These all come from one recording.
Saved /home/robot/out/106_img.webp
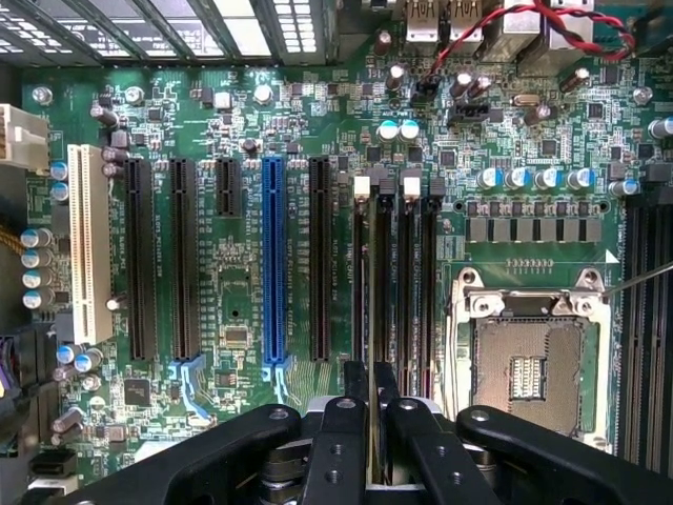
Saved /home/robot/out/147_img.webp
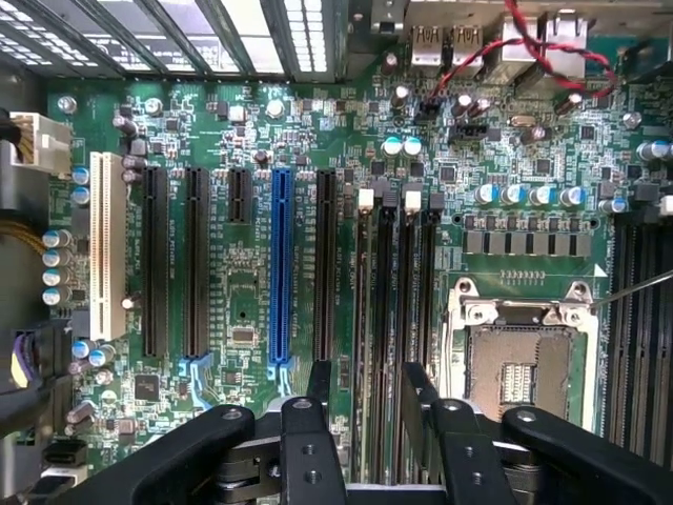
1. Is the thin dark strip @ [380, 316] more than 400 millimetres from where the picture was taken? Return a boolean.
false
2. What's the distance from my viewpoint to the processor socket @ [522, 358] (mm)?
201 millimetres, roughly.
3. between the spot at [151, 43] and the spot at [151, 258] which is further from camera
It would be the spot at [151, 258].
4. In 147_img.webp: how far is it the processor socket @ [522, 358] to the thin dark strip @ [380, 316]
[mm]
~73 millimetres
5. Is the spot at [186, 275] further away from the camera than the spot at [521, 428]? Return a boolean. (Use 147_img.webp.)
true
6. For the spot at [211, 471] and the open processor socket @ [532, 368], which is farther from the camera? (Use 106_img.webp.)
That would be the open processor socket @ [532, 368].
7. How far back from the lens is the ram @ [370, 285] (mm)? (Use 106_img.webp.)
Somewhere near 183 millimetres.
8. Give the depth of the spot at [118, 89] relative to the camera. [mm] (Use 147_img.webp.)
198 millimetres.
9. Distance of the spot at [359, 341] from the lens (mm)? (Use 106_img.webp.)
Estimated at 191 millimetres.
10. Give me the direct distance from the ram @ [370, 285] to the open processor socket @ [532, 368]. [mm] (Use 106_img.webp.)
~86 millimetres
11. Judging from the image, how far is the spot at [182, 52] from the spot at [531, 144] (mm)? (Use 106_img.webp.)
Best guess: 159 millimetres.
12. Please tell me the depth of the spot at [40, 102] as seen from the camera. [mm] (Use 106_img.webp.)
Somewhere near 185 millimetres.
